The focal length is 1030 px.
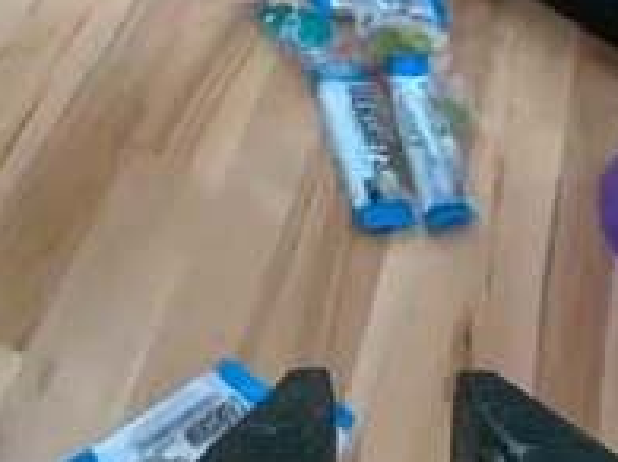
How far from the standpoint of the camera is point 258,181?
49.3cm

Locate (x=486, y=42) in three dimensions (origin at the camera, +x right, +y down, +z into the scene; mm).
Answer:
(107, -114, 625)

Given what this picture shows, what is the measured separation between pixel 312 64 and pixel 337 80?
1.6 cm

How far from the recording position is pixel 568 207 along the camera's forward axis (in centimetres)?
58.3

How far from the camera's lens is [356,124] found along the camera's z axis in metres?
0.525

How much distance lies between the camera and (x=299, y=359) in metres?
0.453

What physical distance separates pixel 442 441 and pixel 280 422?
0.388 meters

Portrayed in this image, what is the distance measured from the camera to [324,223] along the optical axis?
0.499 metres

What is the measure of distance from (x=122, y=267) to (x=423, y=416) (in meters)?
0.152

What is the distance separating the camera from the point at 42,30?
0.481 meters

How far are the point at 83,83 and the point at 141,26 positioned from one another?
5.0 cm

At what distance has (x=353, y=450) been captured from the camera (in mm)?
442

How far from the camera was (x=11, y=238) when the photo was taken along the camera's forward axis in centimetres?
42.0

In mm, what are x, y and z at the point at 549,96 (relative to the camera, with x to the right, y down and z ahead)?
(146, -82, 626)

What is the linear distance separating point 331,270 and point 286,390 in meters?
0.390

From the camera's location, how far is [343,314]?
1.562ft

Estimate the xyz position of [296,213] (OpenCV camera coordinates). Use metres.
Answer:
(-0.006, -0.008, 0.494)
